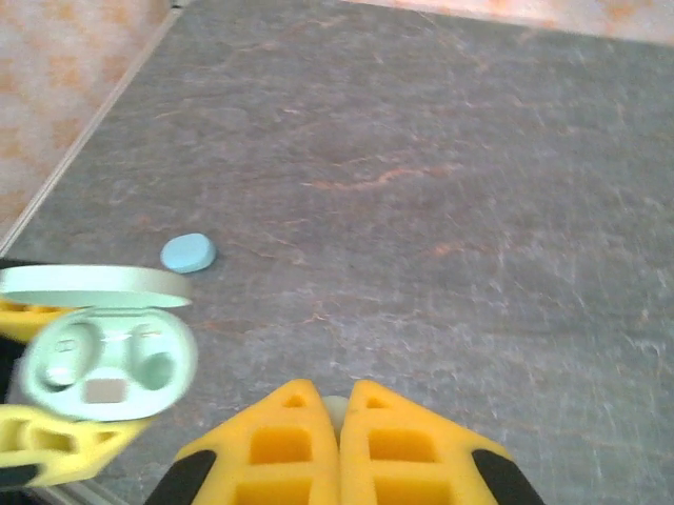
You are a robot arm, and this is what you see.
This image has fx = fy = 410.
Considering only the image's vertical axis, to reach the held case at (106,368), which way does the pale blue oval case at (189,253) need to move?
[A] up [B] down
B
The pale blue oval case at (189,253) wider than 2.2 cm?
[A] No [B] Yes
B
The held case at (106,368) doesn't move, so does the pale blue oval case at (189,253) have to travel farther from the camera or closer to the camera to get to it?
[A] farther [B] closer
B
